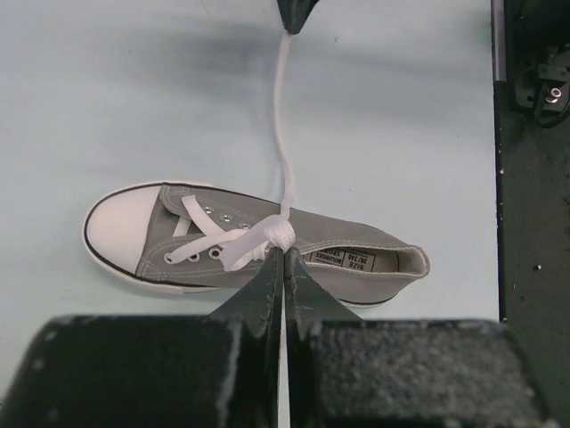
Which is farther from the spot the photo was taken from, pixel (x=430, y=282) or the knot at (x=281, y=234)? Pixel (x=430, y=282).
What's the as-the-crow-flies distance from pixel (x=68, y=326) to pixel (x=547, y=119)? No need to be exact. ~43 cm.
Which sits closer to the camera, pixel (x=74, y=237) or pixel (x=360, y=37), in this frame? Pixel (x=74, y=237).
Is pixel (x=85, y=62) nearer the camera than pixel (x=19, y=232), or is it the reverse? Pixel (x=19, y=232).
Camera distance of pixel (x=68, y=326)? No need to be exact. ~3 cm.
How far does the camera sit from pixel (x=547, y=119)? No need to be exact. ~34 cm.
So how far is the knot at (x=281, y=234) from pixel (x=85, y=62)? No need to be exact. ~33 cm.
